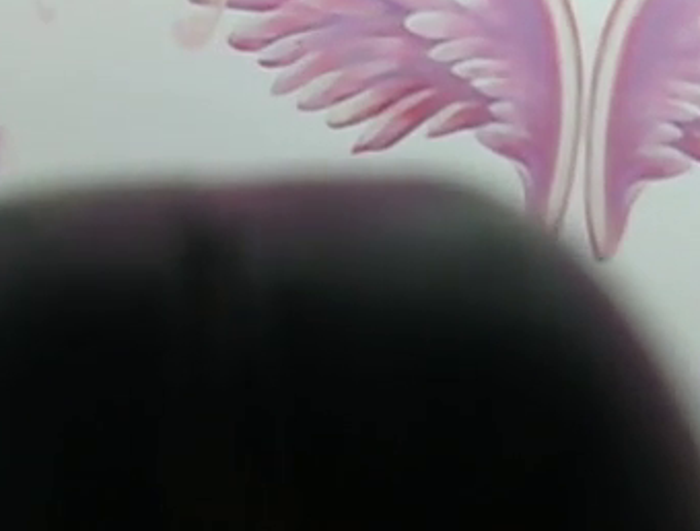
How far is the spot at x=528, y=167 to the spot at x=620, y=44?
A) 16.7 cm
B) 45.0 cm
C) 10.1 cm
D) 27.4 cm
C) 10.1 cm
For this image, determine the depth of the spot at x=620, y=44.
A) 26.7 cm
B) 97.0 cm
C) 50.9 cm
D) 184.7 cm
C) 50.9 cm
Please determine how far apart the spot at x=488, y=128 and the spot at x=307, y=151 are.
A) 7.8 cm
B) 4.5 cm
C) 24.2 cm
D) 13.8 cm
D) 13.8 cm
